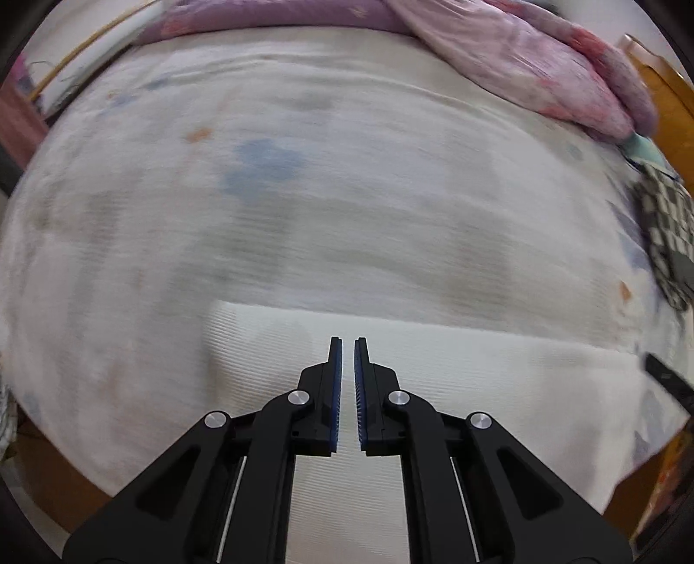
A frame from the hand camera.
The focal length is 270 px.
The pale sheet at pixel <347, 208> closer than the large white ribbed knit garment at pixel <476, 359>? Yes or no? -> no
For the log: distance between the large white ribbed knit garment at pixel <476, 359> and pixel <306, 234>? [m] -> 0.185 metres
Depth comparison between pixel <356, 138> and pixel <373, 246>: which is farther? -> pixel <356, 138>
